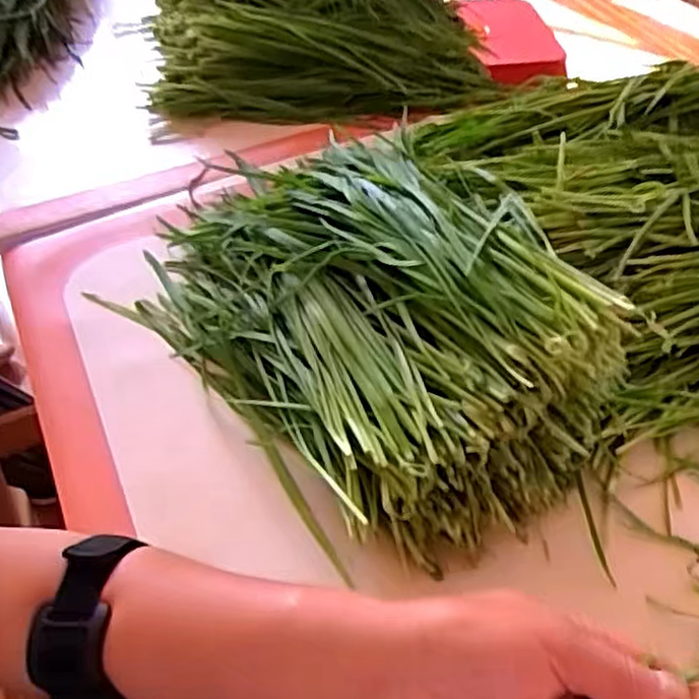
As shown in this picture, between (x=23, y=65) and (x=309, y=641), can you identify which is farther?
(x=23, y=65)

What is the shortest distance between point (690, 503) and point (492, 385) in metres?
0.150

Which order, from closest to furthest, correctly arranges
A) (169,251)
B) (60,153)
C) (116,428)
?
(116,428), (169,251), (60,153)

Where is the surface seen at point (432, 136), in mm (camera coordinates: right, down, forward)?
(66, -169, 596)

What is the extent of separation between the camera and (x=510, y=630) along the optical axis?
284 millimetres

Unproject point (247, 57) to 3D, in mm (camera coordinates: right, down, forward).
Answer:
(-92, -263, 680)

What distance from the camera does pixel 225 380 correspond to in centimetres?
48.5

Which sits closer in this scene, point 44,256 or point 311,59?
point 44,256

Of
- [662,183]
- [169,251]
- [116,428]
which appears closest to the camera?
[116,428]

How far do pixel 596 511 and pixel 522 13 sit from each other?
1.380m

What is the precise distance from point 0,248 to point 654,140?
1.612 ft

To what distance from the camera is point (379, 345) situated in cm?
41.1

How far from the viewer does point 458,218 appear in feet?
1.382

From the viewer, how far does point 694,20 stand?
236.2 centimetres

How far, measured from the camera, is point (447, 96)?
0.690m

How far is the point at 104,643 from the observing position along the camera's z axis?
0.316m

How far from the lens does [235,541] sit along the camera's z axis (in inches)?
16.39

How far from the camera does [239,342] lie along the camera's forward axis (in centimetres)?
47.7

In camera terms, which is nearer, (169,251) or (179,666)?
(179,666)

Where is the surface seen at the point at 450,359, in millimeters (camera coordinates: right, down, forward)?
(53, 5, 389)

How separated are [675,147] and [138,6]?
605 mm

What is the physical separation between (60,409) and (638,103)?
472 mm

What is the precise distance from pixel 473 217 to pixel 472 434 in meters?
0.129
